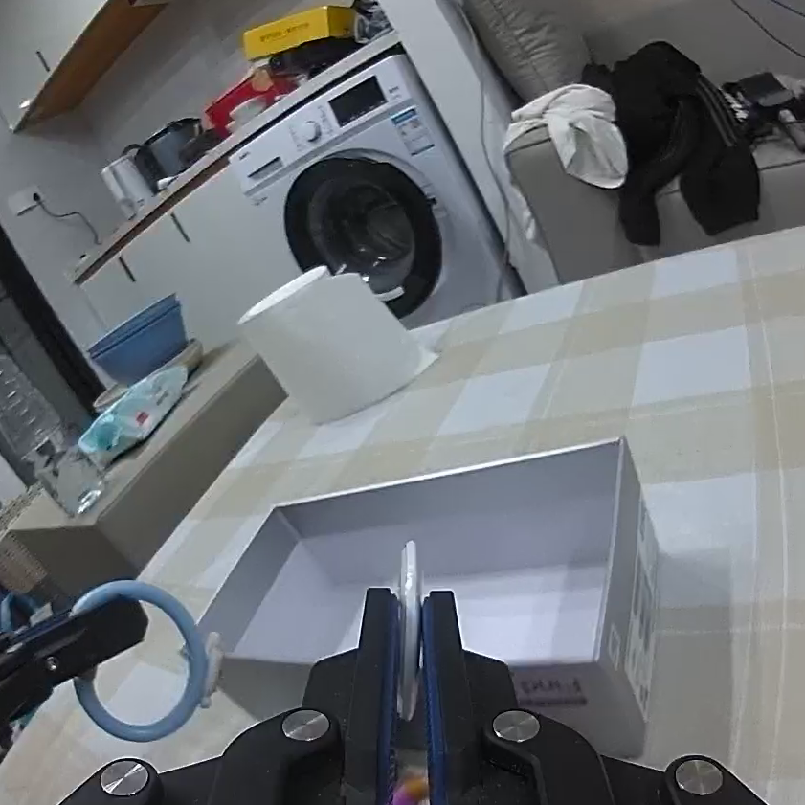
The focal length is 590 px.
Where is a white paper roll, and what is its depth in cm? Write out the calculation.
Position in the image: (326, 340)
Edges: (289, 283), (379, 399)
Size in the image = sqrt((379 - 289)**2 + (399 - 283)**2) = 147 px
Physical size ~ 13.1 cm
Distance from the camera = focal length * physical size / size in the image = 590 * 13.1 / 147 = 52.6 cm
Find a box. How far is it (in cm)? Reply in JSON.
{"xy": [326, 20], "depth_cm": 121.0}
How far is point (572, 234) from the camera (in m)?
1.09
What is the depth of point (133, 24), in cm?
168.4
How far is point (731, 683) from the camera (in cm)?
17.3
